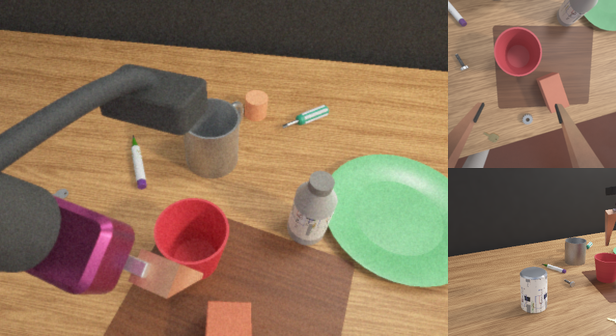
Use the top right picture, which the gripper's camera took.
Q: Who's farther from the camera here, the gear near column 527, row 121 or the block near column 552, row 91?
A: the gear
Q: If I drew a straight line from the bolt near column 461, row 63 to the block near column 552, row 91, how long would it be? No need to be exact.
A: 230 millimetres
Q: Which is at a greater distance from the camera, the cup near column 517, row 51 or the bottle near column 573, row 10?
A: the cup
Q: Which of the bolt near column 461, row 63 and the key near column 492, row 137 is at the greater distance from the camera?
A: the key
Q: What depth would a depth sensor at the camera report for the surface at column 494, row 135? No need to be exact.
A: 304 millimetres
Q: ok so the surface at column 482, row 52 and the surface at column 528, row 145, which one is further away from the camera in this shot
A: the surface at column 528, row 145
Q: Say which is nearer to the lens: the surface at column 536, row 143 or the surface at column 534, row 124.
A: the surface at column 534, row 124
